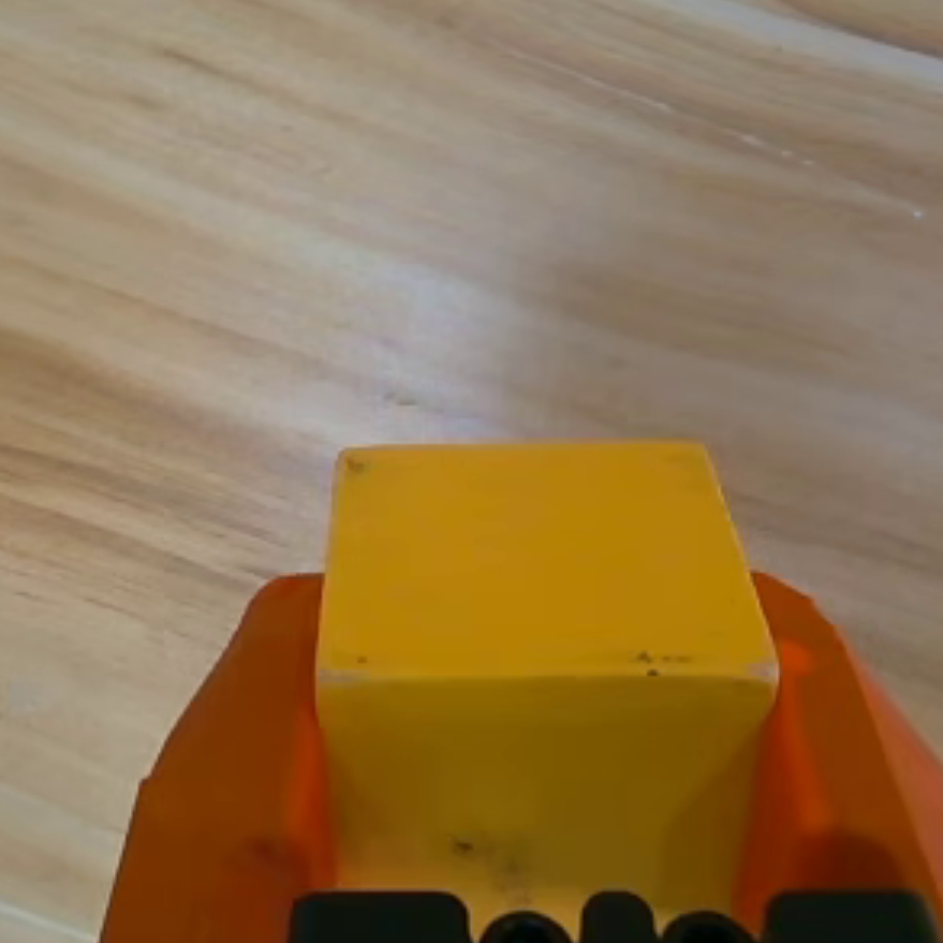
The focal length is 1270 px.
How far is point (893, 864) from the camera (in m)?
0.10
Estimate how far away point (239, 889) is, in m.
0.10
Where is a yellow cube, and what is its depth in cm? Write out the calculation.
Position in the image: (548, 648)
Opposite edges: (316, 690), (773, 680)
Size in pixels = √((773 − 316)² + (690 − 680)²) = 457 px
Physical size ≈ 4.2 cm
Depth = focal length × physical size ÷ size in pixels = 1270 × 4.2 ÷ 457 = 11.7 cm
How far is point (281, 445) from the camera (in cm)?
23.5
